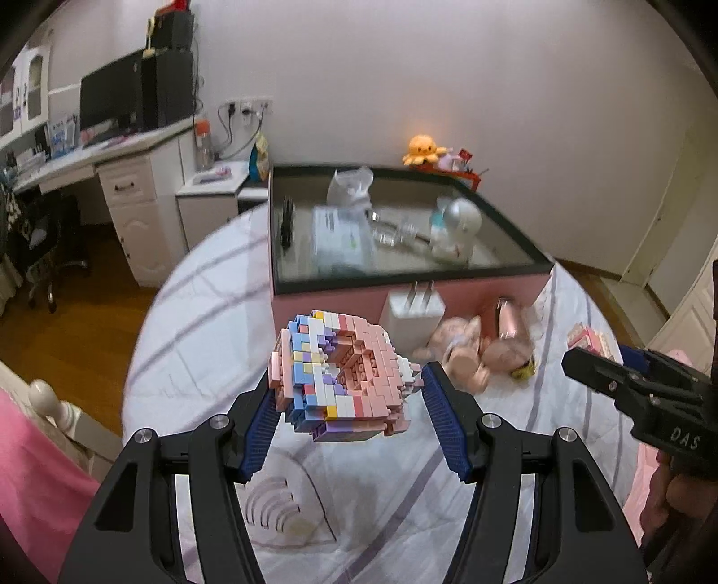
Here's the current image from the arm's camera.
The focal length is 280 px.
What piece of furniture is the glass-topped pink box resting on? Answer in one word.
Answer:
Table
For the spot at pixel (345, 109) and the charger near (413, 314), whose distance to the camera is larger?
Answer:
The spot at pixel (345, 109).
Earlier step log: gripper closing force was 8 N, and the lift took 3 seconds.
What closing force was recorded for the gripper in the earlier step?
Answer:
8 N
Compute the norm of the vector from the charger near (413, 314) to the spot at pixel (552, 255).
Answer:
223 centimetres.
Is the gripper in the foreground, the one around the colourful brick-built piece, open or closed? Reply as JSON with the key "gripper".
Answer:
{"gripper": "open"}
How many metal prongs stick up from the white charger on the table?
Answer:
There are two prongs.
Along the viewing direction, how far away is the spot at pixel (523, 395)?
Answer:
19 centimetres.
